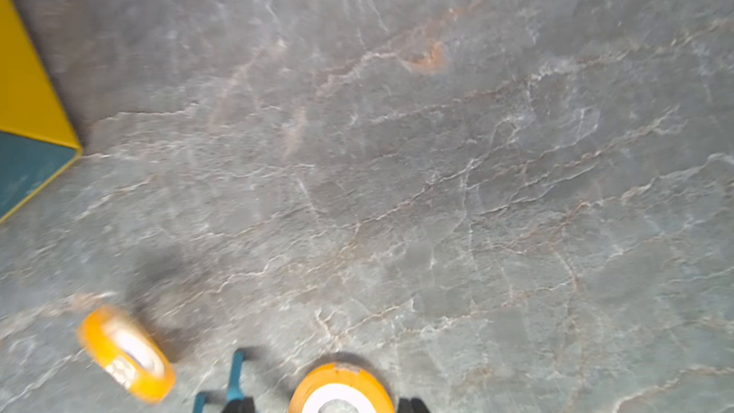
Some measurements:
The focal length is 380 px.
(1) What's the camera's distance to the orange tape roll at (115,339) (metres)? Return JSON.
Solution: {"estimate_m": 0.188}
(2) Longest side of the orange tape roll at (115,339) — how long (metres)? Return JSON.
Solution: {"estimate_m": 0.054}
